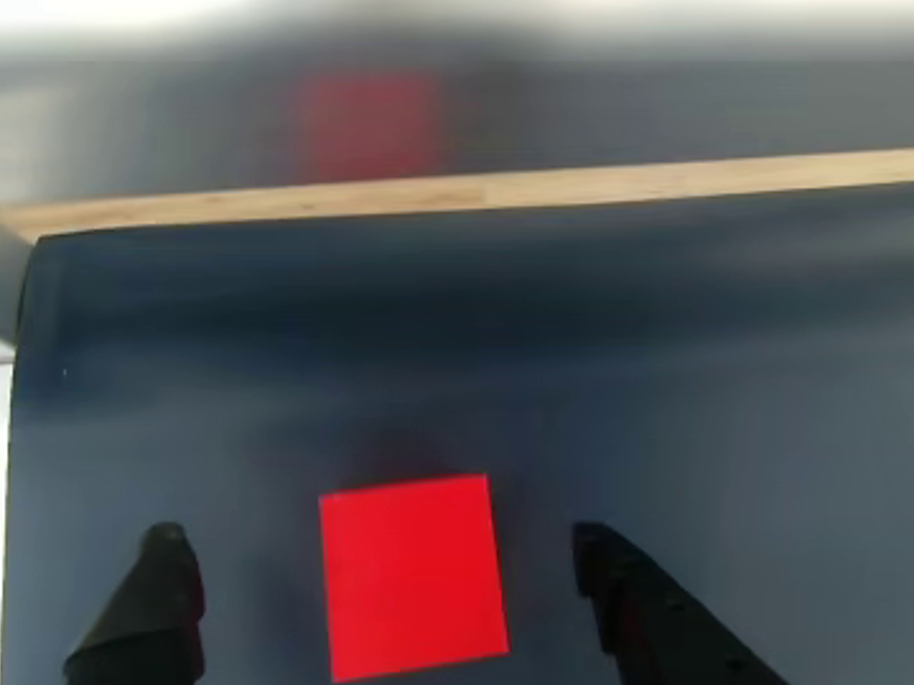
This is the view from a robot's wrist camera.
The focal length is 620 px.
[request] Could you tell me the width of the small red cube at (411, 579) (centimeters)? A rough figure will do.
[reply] 3 centimeters.
